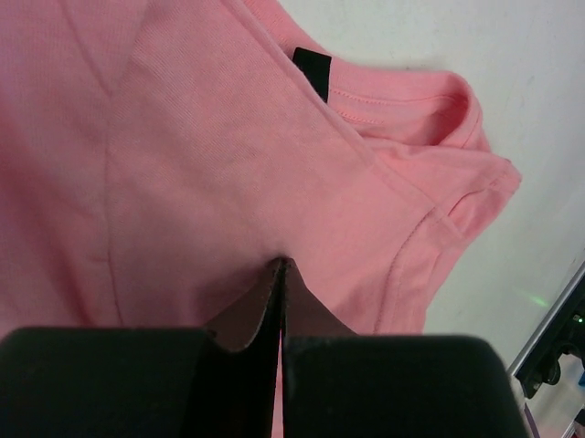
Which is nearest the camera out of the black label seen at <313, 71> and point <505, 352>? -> The black label seen at <313, 71>.
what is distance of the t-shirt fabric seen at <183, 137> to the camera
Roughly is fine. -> Depth: 11 centimetres.
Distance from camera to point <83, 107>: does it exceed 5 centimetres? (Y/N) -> Y
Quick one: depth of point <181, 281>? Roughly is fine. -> 13 centimetres from the camera.
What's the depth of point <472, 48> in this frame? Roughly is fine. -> That's 18 centimetres.
